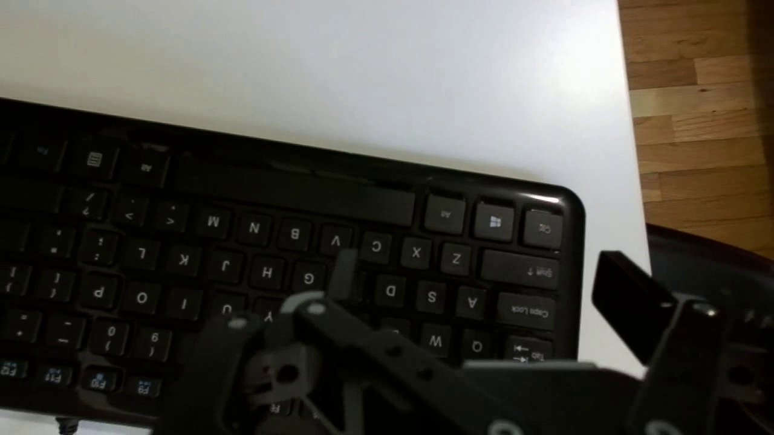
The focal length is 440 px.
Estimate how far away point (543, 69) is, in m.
0.235
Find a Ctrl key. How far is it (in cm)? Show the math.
Location: (543, 228)
Opposite edges: (523, 227), (562, 231)
Size in the image = √((562 - 523)² + (231 - 227)²) = 39 px
Real size ≈ 1.9 cm
Distance = focal length × real size / size in the image = 440 × 1.9 / 39 = 21.4 cm
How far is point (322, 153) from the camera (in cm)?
21.4
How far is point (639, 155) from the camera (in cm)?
96.0
